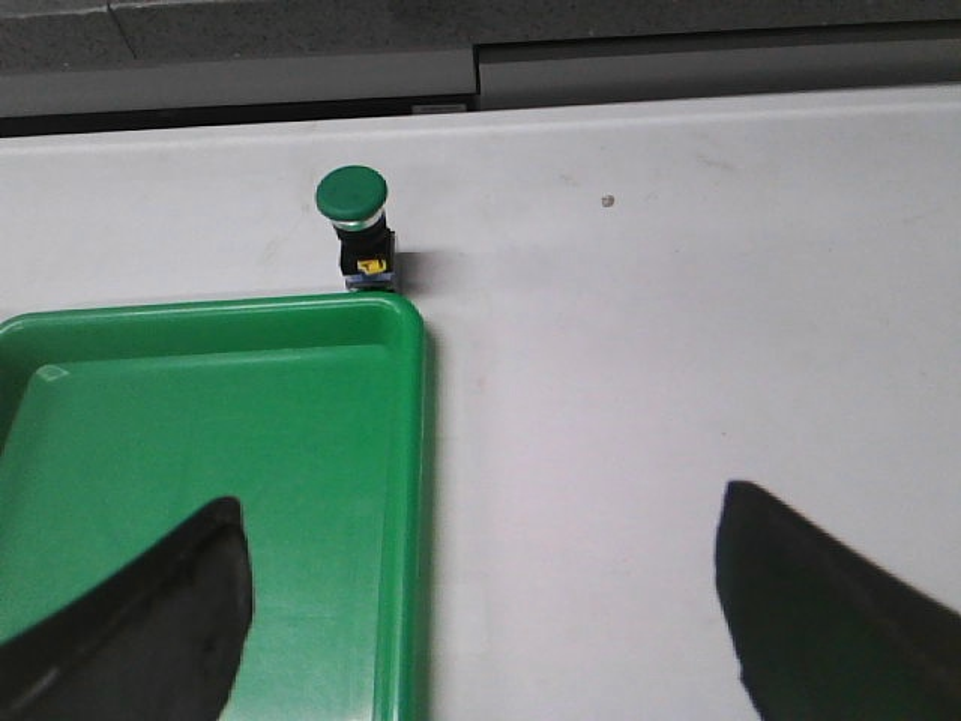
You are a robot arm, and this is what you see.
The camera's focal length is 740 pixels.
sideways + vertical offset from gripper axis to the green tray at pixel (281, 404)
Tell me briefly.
It's 112 mm to the left and 104 mm down.
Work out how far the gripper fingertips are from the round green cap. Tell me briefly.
Something like 297 mm.
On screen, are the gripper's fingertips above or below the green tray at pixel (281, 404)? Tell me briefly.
In the photo, the gripper's fingertips are below the green tray at pixel (281, 404).
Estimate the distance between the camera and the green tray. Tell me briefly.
Maybe 408 mm.
